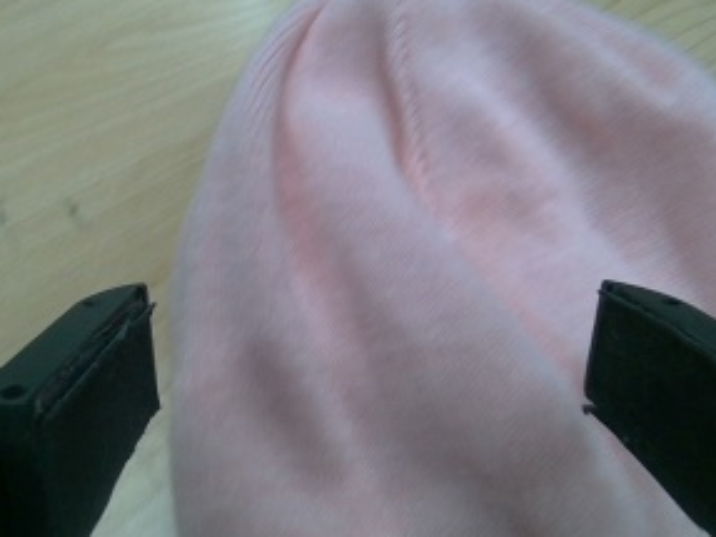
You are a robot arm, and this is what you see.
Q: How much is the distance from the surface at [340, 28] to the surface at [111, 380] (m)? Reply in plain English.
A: The vector from the surface at [340, 28] to the surface at [111, 380] has a length of 0.168 meters.
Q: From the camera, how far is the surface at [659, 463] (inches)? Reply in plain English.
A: In camera coordinates, the surface at [659, 463] has a depth of 3.4 inches.
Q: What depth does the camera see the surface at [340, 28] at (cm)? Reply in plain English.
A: The range from the camera to the surface at [340, 28] is 20.4 centimeters.
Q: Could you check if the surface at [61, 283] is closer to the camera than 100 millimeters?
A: no
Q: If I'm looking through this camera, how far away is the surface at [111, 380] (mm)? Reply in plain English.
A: In camera coordinates, the surface at [111, 380] has a depth of 78 millimeters.
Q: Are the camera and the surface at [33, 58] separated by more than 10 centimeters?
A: yes
